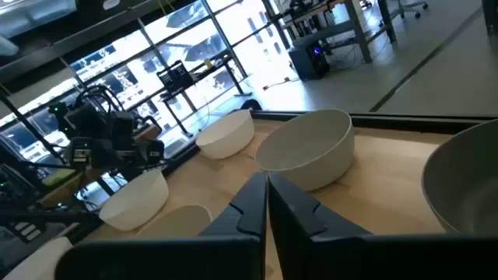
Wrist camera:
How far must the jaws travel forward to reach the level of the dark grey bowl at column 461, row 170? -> 117 mm or so.
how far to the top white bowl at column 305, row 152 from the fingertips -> Around 360 mm, I'd say.
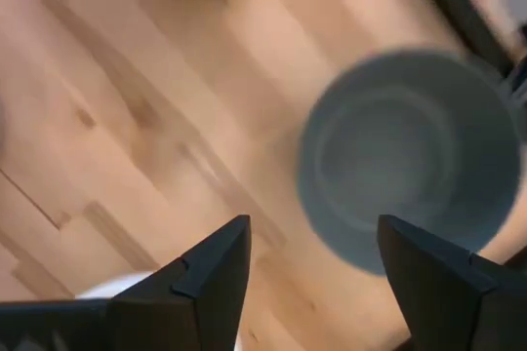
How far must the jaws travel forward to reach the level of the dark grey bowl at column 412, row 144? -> 163 mm or so.
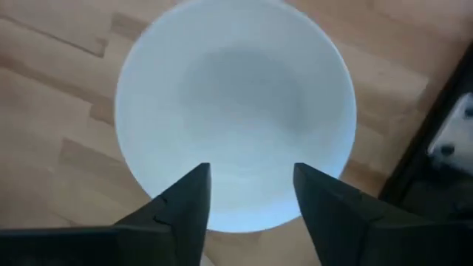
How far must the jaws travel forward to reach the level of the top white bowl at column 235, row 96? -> 106 mm or so.
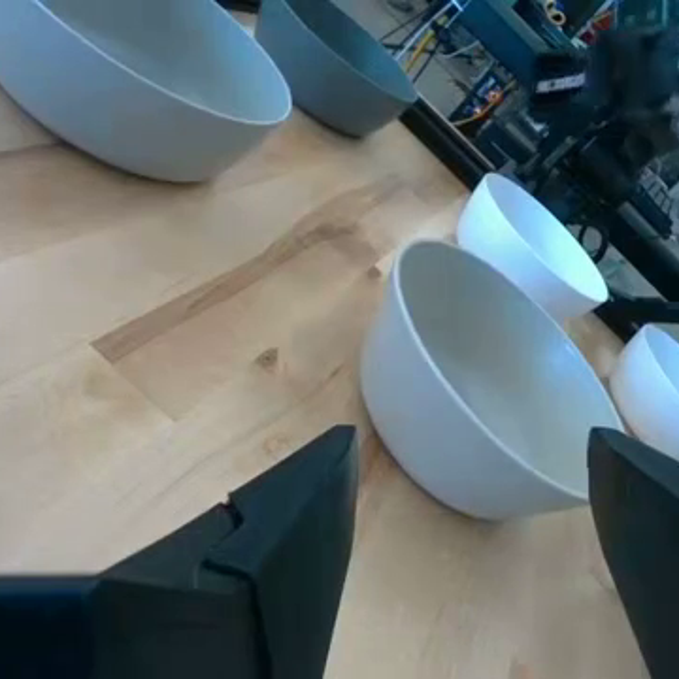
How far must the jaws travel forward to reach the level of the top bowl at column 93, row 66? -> 156 mm or so.
